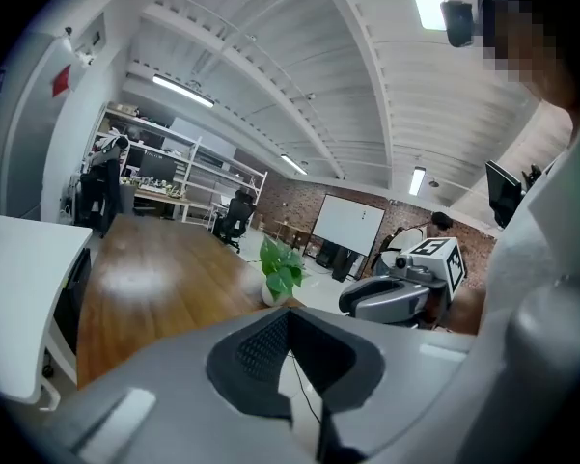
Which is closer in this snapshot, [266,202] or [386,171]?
[386,171]

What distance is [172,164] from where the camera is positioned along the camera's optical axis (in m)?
2.02

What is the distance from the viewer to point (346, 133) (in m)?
2.43

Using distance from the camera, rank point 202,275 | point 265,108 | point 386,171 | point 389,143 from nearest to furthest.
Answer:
point 202,275 → point 389,143 → point 265,108 → point 386,171

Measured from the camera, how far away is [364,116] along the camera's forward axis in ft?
6.00

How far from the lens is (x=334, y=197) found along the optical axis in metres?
2.83

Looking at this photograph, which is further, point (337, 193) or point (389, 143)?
point (337, 193)

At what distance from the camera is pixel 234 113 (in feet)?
9.19

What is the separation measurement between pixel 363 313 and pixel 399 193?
444.2 centimetres

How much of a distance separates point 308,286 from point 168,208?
3150mm

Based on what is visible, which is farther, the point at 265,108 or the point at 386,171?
the point at 386,171

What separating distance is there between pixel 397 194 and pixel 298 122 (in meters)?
3.07

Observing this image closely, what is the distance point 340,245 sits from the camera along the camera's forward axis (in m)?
2.74

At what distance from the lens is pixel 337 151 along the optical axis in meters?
3.23

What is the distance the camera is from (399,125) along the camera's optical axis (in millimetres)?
1655

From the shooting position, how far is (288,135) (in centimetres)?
327.9

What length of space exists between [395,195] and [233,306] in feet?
14.53

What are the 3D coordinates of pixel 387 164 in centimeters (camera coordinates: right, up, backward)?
(196.3, 138.0, -250.9)

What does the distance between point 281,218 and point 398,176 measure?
153.55 inches

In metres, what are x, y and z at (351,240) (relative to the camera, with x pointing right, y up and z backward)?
(1.155, -0.158, -2.615)

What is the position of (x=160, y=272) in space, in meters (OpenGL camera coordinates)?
(-0.421, -0.129, -0.372)

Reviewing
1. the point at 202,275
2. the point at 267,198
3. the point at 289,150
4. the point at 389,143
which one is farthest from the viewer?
the point at 267,198

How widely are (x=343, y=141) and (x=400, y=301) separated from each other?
3422 millimetres
